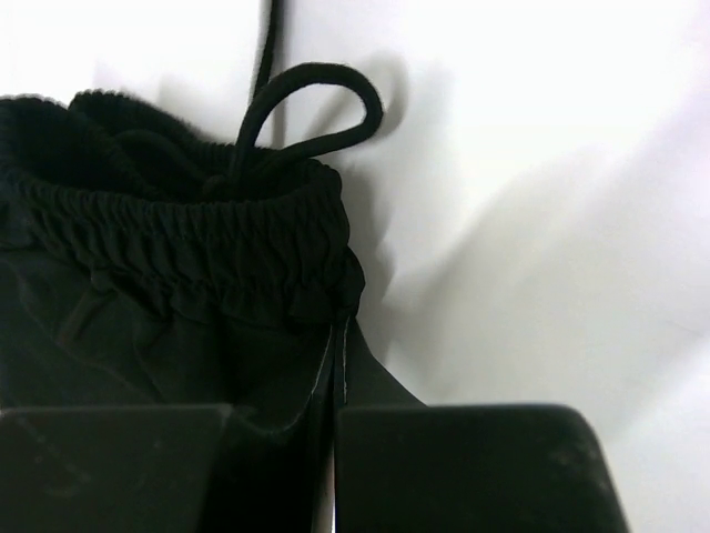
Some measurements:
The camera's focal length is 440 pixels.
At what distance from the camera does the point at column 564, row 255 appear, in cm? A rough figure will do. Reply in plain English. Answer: Along the camera's viewing axis, the point at column 564, row 255 is 13 cm out.
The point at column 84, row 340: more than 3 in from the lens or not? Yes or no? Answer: Yes
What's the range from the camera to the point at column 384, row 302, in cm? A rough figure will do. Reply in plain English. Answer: The range from the camera to the point at column 384, row 302 is 16 cm.
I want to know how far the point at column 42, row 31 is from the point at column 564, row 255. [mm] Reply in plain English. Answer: The point at column 564, row 255 lies at a distance from the point at column 42, row 31 of about 222 mm.
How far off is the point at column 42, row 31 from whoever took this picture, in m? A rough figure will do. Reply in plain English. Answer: In camera coordinates, the point at column 42, row 31 has a depth of 0.18 m.
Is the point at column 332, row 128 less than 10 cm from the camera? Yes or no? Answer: No
